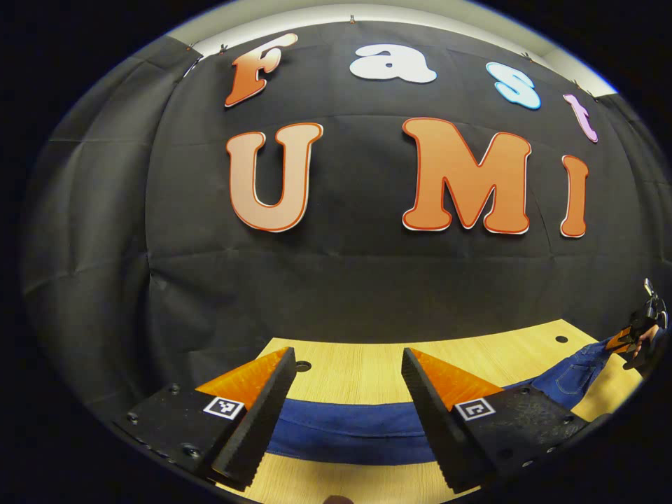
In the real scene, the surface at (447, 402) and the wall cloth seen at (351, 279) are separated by 0.466 m, point to point.
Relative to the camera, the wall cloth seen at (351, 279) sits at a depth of 0.535 m.
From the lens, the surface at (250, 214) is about 0.534 m away.
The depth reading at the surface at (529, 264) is 0.458 m.
